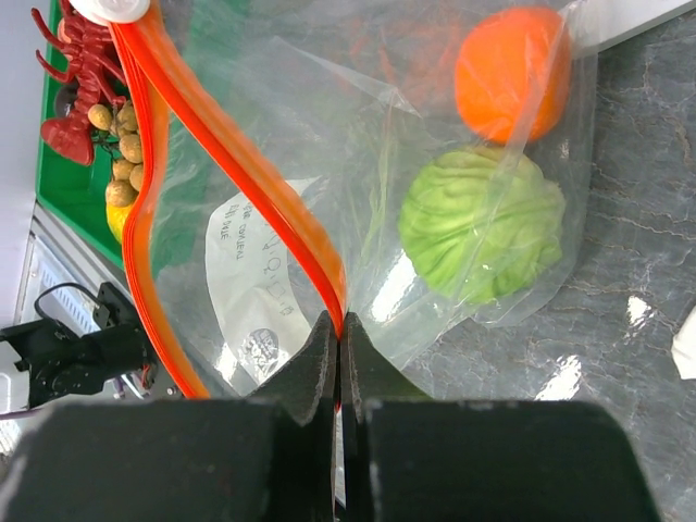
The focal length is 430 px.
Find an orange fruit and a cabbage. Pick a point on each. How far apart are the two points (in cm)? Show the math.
Orange fruit: pixel (516, 57), depth ≈ 21.9 cm
Cabbage: pixel (480, 222), depth ≈ 23.2 cm
Difference across the image ≈ 8.6 cm
Depth difference = 23.2 - 21.9 = 1.3 cm
Total distance = √(difference across the image² + depth difference²) = √(8.6² + 1.3²) = 8.7 cm
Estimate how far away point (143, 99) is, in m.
0.14
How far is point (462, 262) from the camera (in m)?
0.24
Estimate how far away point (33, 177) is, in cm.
65.0
